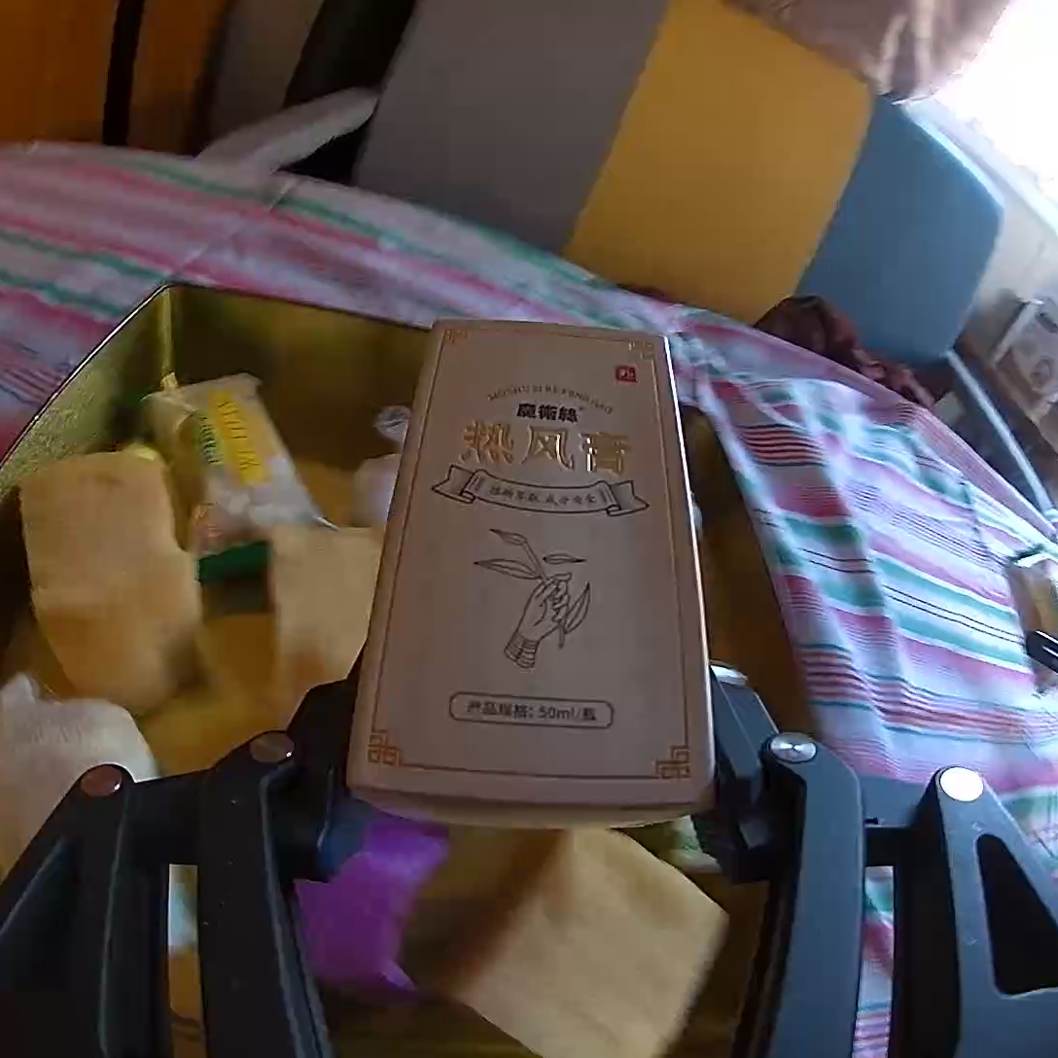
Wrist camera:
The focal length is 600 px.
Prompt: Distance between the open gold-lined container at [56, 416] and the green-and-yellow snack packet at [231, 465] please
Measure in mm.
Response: 72 millimeters

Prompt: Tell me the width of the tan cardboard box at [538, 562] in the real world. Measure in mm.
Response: 49 millimeters

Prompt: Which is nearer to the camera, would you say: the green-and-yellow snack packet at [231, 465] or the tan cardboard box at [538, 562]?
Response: the tan cardboard box

